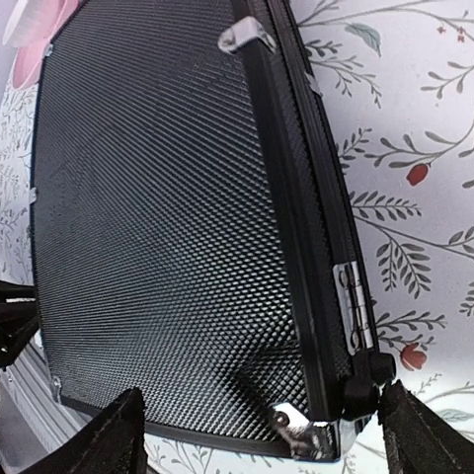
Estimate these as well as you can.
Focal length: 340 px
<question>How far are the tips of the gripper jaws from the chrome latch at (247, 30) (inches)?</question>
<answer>I estimate 5.0 inches.</answer>
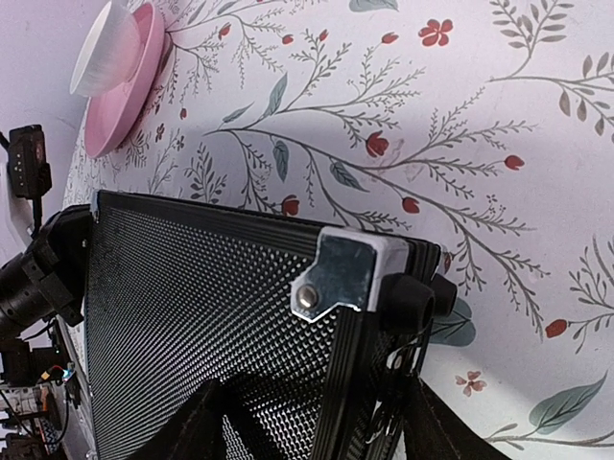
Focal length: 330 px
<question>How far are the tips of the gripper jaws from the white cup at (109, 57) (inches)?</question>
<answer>I estimate 13.9 inches.</answer>
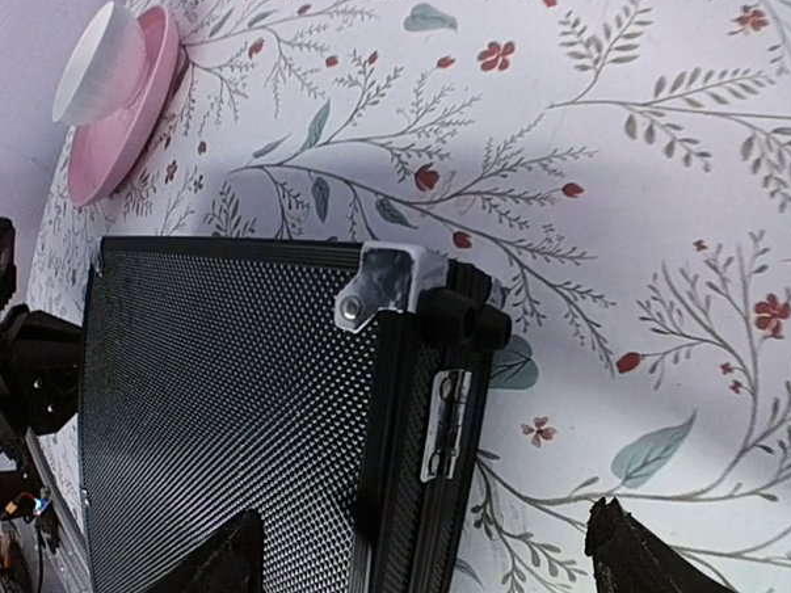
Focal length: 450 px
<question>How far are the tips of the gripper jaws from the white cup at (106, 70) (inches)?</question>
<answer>I estimate 15.3 inches.</answer>
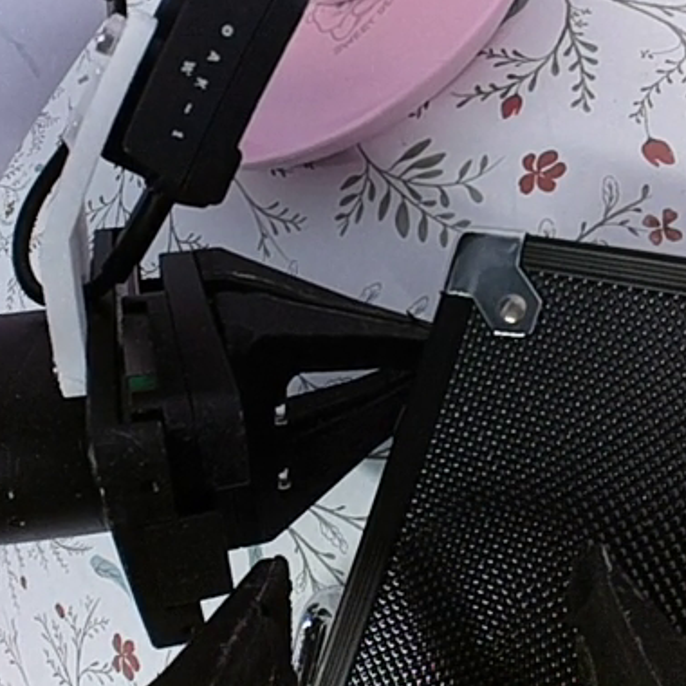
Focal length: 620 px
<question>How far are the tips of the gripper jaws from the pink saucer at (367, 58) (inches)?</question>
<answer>I estimate 8.1 inches.</answer>
